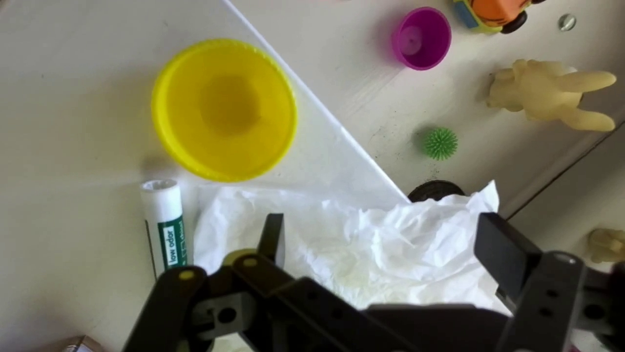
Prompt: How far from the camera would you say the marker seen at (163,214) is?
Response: 17.8 centimeters

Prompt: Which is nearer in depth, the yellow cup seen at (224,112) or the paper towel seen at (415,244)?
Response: The yellow cup

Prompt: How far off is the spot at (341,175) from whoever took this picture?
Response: 20.3 centimeters

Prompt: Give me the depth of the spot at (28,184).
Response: 17.7 centimeters

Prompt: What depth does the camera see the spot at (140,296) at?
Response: 20.9 centimeters

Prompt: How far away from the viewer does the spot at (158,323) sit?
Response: 8.7 centimeters

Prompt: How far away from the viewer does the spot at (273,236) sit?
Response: 13.2 centimeters

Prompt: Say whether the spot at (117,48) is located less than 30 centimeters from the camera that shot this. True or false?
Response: True

